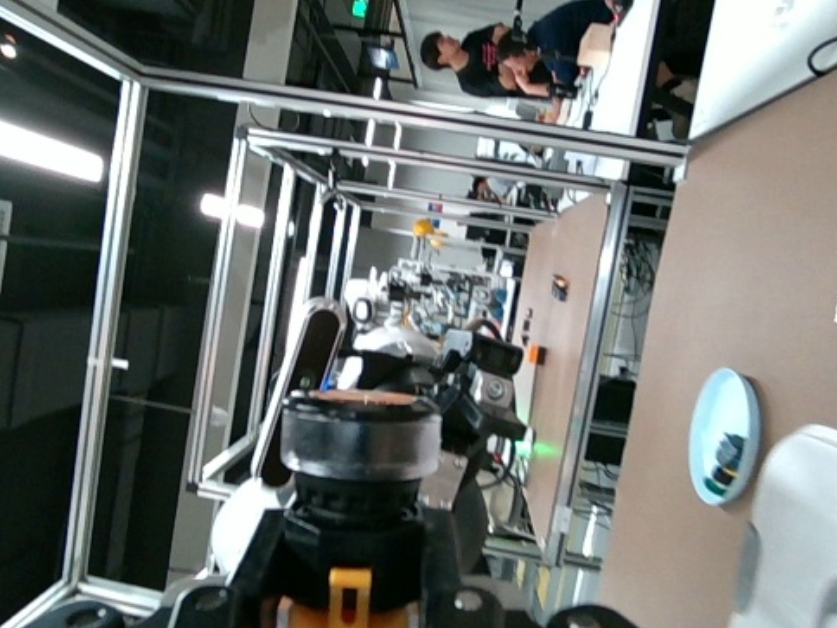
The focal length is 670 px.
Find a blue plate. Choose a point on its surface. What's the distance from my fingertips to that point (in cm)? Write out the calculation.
Where the fingertips would meet: pixel (359, 551), depth ≈ 16.4 cm
Blue plate: pixel (723, 442), depth ≈ 89.4 cm
Ahead = object depth - fingertip depth = 89.4 - 16.4 = 73.0 cm
Right of the fingertips ≈ 44.1 cm
Down from the fingertips ≈ 12.1 cm
Total distance = sqrt(ahead^2 + right^2 + down^2) = sqrt(73.0^2 + 44.1^2 + 12.1^2) = 86.1 cm
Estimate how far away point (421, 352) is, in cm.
38.9
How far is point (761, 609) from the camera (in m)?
0.46
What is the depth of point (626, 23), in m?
2.35
